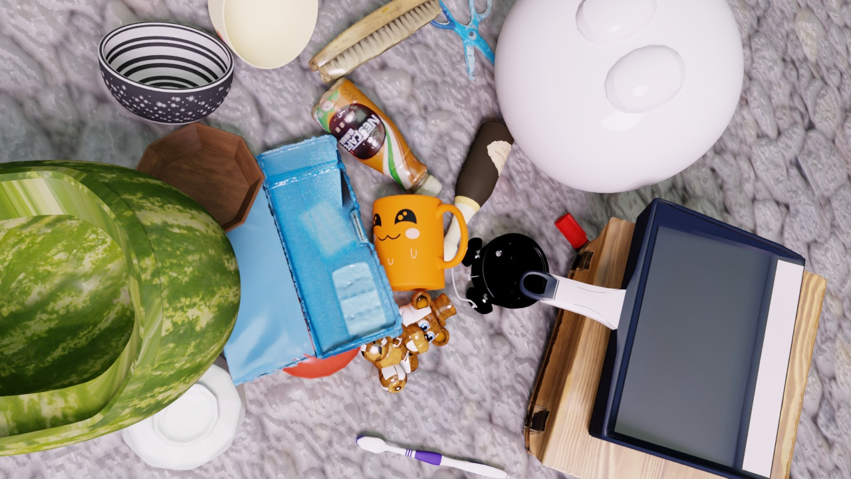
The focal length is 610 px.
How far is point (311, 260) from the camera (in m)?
0.60
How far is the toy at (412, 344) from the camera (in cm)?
66.4
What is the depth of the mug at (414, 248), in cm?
66.2
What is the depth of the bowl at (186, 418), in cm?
57.3
